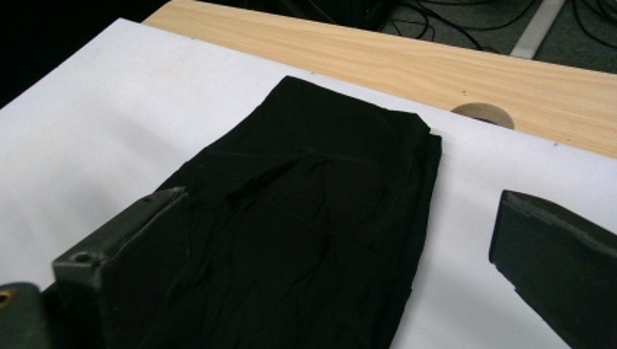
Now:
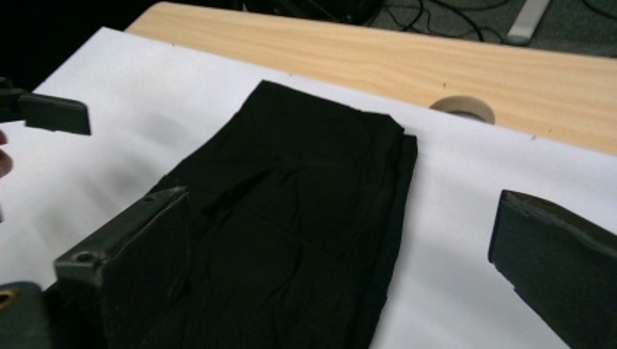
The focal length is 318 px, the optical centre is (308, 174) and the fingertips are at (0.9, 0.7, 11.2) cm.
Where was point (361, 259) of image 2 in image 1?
[388, 251]
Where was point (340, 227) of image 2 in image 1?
[368, 218]
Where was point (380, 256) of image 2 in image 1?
[406, 249]
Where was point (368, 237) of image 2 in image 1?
[396, 230]
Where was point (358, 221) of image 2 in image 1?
[386, 214]
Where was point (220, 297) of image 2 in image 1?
[242, 284]
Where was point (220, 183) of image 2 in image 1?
[244, 172]
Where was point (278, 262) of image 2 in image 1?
[304, 251]
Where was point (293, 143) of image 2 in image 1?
[318, 137]
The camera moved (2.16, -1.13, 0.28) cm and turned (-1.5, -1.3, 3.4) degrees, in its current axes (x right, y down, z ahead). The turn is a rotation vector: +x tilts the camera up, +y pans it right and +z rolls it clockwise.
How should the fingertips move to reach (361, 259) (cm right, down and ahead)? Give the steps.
In image 1: (388, 251)
Lens distortion: small
With the camera's turn undone = (388, 251) rotated by (1.5, 1.3, -3.4) degrees = (399, 238)
Disparity in x = 399 - 361 = 38 px
Pixels from centre = 399 - 308 = 91 px
Depth = (focal length * move right - pixels from centre * move ahead) / disparity = (318 * 2.16 - 91 * 0.28) / 38 = (686.88 - 25.48) / 38 = 661.4 / 38 = 17.4 cm
Right of the camera = (x - centre x) * depth / focal length = (361 - 308) * 17.4 / 318 = 2.9 cm
Down from the camera = (y - centre y) * depth / focal length = (259 - 174) * 17.4 / 318 = 4.7 cm
Offset = (right, down, depth) - fingertips = (2.9, 4.7, 17.4) - (0.9, 0.7, 11.2) = (2.0, 4.0, 6.2) cm
Between the fingers? no
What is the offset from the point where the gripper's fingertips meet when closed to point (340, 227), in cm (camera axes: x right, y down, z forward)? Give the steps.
In image 1: (368, 218)
Lens distortion: small
With the camera's turn undone = (368, 218) rotated by (1.5, 1.3, -3.4) degrees = (378, 206)
Disparity in x = 378 - 340 = 38 px
Pixels from centre = 378 - 308 = 70 px
Depth = (focal length * move right - pixels from centre * move ahead) / disparity = (318 * 2.16 - 70 * 0.28) / 38 = (686.88 - 19.6) / 38 = 667.28 / 38 = 17.6 cm
Right of the camera = (x - centre x) * depth / focal length = (340 - 308) * 17.6 / 318 = 1.8 cm
Down from the camera = (y - centre y) * depth / focal length = (227 - 174) * 17.6 / 318 = 2.9 cm
Offset = (right, down, depth) - fingertips = (1.8, 2.9, 17.6) - (0.9, 0.7, 11.2) = (0.9, 2.2, 6.4) cm
Between the fingers? no
